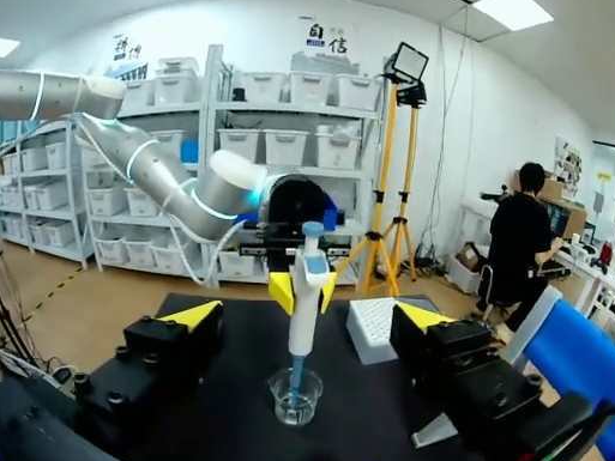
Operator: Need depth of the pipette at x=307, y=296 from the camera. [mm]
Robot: Approx. 214 mm.
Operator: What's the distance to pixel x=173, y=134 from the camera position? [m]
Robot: Approx. 1.513 m.
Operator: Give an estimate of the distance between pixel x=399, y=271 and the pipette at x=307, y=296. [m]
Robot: Approx. 2.311 m.
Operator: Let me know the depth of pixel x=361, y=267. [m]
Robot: Approx. 1.991 m.
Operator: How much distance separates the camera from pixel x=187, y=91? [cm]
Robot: Approx. 150.2 cm.
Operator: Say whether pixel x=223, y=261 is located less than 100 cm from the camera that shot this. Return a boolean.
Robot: False
